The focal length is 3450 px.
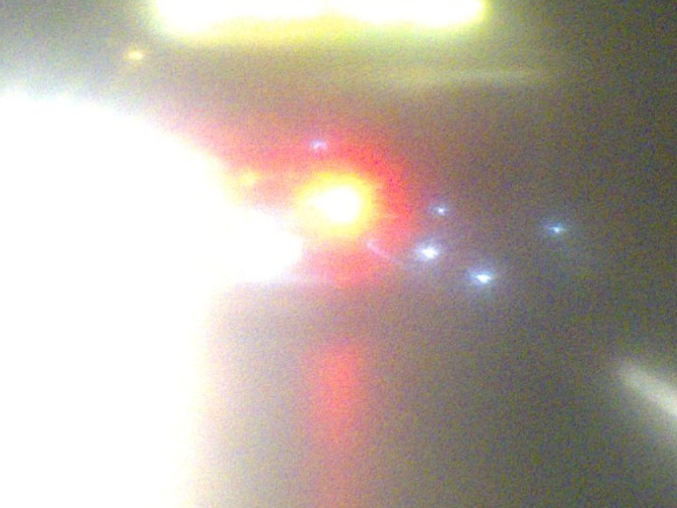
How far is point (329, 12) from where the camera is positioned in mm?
76933

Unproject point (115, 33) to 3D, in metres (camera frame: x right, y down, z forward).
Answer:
(-4.95, -4.85, 76.71)

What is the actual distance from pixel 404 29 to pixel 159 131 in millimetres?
5897

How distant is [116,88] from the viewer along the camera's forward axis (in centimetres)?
7671

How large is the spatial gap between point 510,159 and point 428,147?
184cm

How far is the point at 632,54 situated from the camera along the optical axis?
3023 inches

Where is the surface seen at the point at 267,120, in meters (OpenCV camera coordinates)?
(-1.58, -2.96, 76.99)

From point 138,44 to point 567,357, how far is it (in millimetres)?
11806

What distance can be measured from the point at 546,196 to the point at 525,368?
3.85m

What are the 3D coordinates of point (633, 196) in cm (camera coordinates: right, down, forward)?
(658, -128, 7699)

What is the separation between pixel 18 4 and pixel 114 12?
211 cm

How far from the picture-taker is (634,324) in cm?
7696

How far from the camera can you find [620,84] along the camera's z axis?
7682cm

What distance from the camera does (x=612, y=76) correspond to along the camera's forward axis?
3028 inches

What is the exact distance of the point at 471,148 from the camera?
7709 cm

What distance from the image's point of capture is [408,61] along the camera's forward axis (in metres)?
77.0

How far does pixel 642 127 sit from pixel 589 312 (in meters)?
4.28

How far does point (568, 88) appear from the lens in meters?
77.0
